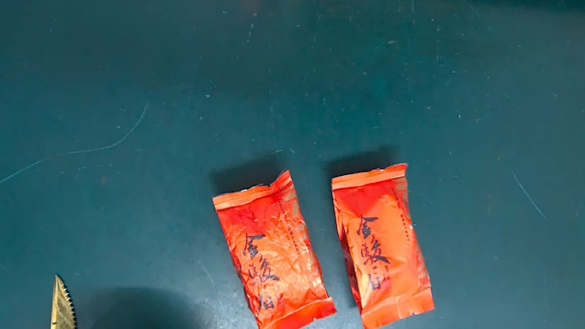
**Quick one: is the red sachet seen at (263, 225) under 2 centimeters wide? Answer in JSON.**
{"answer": false}

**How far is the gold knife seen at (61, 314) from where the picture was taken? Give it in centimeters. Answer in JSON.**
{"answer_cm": 23.2}

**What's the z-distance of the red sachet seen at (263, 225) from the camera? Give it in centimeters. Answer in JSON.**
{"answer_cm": 22.5}

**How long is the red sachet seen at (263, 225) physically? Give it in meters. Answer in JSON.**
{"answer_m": 0.093}

